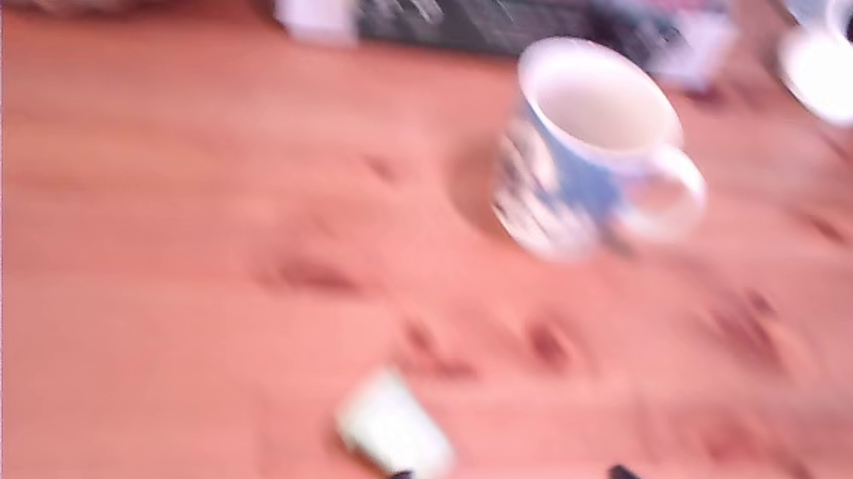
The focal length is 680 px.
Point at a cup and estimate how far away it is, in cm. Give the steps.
Location: (594, 132)
Endpoints: (501, 138), (699, 171)
Span in the image = sqrt((699 - 501)^2 + (171 - 138)^2) = 201 px
Real span: about 10.4 cm
Depth = focal length * real span / span in the image = 680 * 10.4 / 201 = 35.2 cm
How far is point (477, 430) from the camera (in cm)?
31.6
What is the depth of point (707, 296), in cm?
40.4
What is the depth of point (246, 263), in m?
0.329
